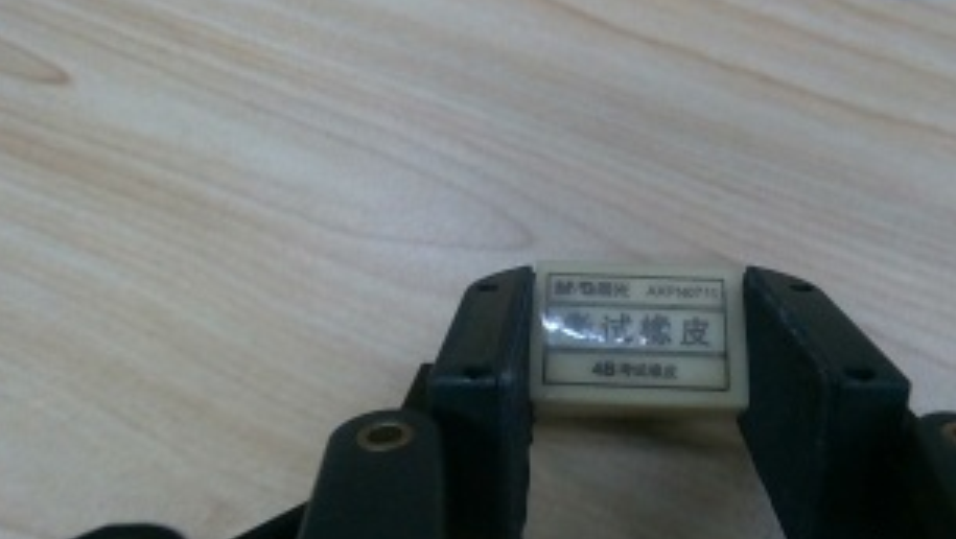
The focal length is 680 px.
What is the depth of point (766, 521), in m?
0.104
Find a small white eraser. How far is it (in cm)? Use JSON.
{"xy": [637, 333], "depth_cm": 9.1}
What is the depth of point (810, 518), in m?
0.075
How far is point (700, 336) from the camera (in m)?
0.091
